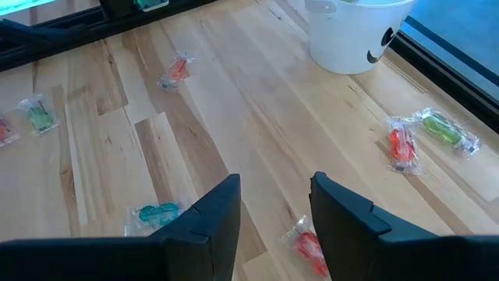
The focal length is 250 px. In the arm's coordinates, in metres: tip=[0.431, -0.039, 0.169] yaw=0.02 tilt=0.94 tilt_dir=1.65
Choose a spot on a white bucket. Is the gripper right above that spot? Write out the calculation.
White bucket: pixel (354, 27)
Spot straight below the gripper: (277, 253)
Error right in the image ≈ 0.103 m
Error up in the image ≈ 0.233 m
Image right, in the arm's axes = (cos(yaw), sin(yaw)) = (cos(0.02), sin(0.02)) = (1.000, 0.020)
Image up, in the arm's axes = (-sin(yaw), cos(yaw)) = (-0.020, 1.000)
Move = error right * image right + error up * image up = 0.103 * (1.000, 0.020) + 0.233 * (-0.020, 1.000) = (0.098, 0.235) m
Goal = tip + move = (0.431, -0.039) + (0.098, 0.235) = (0.529, 0.196) m
Length of the move = sqrt(0.098^2 + 0.235^2) = 0.255 m
Lined up (within 0.02 m)? 0.255 >= 0.02, so no
